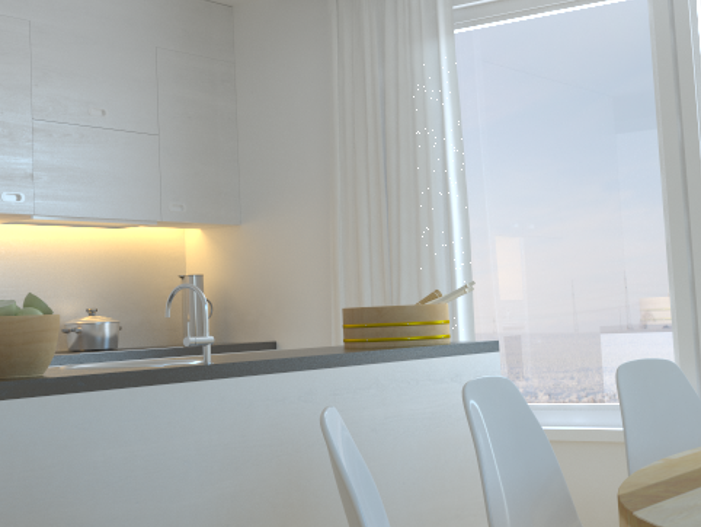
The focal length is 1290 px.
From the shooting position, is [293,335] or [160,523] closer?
[160,523]

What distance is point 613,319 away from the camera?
18.3ft

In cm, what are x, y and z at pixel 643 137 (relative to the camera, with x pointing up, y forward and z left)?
(54, 551, -125)

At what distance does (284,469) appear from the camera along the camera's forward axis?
3570 mm

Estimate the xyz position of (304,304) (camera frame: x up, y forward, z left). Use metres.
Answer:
(-0.20, 6.40, 0.23)

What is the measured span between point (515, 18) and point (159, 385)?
325 centimetres

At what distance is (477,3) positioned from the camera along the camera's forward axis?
590 cm

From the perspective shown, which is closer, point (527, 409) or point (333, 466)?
point (333, 466)

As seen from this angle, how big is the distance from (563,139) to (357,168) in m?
1.01

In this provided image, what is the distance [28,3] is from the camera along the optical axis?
551 centimetres

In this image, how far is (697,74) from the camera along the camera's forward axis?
17.6ft

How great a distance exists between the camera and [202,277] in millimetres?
6585

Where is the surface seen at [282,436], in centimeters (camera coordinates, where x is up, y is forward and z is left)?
(-47, 357, 19)

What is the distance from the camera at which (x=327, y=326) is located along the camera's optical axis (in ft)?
20.7

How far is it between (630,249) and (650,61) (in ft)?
2.64

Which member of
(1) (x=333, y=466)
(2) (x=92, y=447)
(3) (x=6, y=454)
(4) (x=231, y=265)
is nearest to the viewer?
(1) (x=333, y=466)

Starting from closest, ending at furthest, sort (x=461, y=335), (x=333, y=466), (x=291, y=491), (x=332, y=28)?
(x=333, y=466) < (x=291, y=491) < (x=461, y=335) < (x=332, y=28)

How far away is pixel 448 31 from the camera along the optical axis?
5.91 m

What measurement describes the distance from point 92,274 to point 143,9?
1315 millimetres

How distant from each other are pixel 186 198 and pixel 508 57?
1704mm

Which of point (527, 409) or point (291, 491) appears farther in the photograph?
point (291, 491)

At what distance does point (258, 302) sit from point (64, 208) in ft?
4.27

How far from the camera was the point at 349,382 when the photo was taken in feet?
12.6
